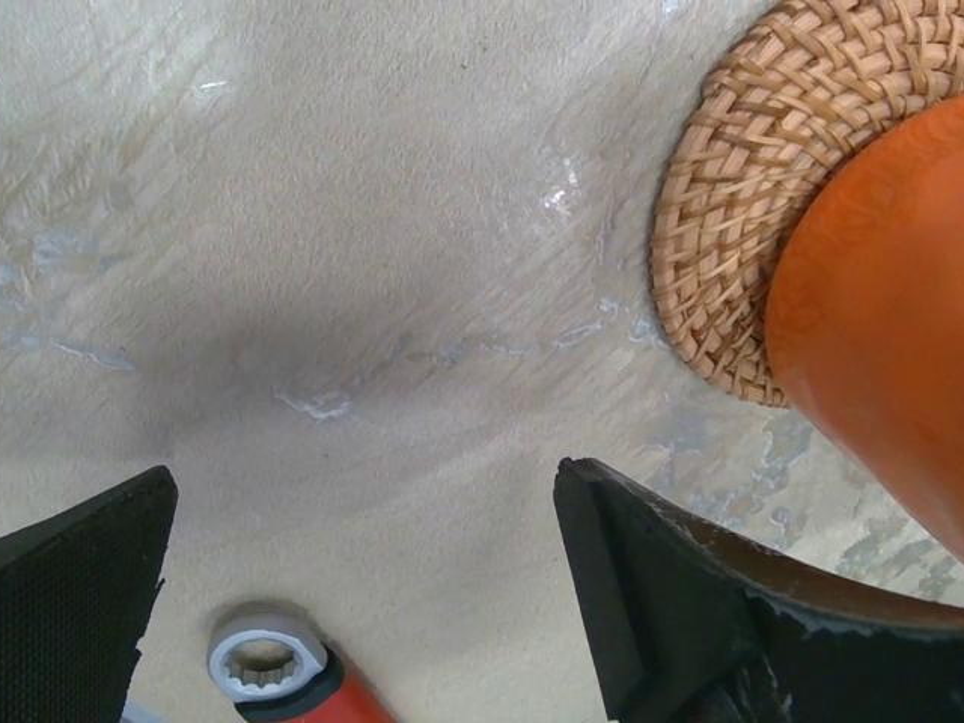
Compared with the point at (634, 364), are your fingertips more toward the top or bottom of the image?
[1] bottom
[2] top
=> [1] bottom
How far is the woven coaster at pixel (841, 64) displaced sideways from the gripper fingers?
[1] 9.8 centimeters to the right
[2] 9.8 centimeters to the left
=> [1] 9.8 centimeters to the right
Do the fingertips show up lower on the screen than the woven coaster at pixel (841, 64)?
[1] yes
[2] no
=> [1] yes
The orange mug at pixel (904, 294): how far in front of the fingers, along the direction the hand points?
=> 0.8 centimeters
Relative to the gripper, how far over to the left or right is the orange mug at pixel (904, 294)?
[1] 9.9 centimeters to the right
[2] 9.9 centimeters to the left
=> [1] 9.9 centimeters to the right
